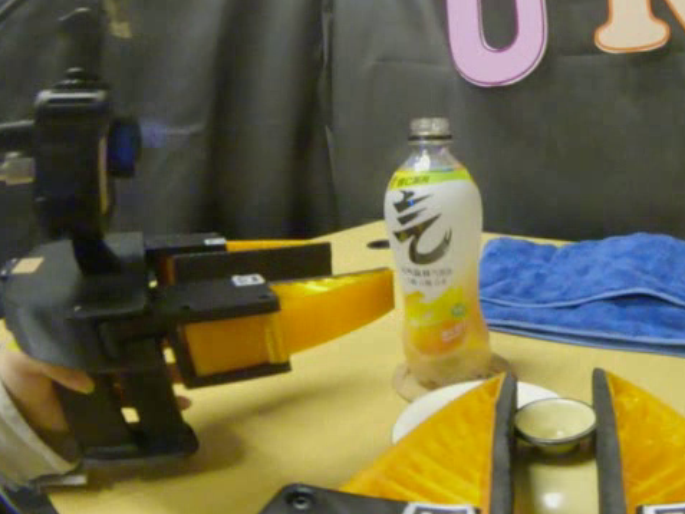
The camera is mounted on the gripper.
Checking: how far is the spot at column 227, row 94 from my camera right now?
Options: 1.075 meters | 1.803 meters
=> 1.075 meters
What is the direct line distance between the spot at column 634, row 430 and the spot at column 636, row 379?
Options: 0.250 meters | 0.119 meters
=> 0.250 meters
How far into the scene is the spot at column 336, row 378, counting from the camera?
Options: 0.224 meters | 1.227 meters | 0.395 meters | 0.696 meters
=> 0.395 meters
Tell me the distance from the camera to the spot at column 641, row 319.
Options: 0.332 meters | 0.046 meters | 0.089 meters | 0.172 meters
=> 0.332 meters
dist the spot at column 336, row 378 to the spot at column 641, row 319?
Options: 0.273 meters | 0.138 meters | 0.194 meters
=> 0.273 meters
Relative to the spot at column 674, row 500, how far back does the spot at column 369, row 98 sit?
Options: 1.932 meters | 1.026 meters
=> 1.026 meters
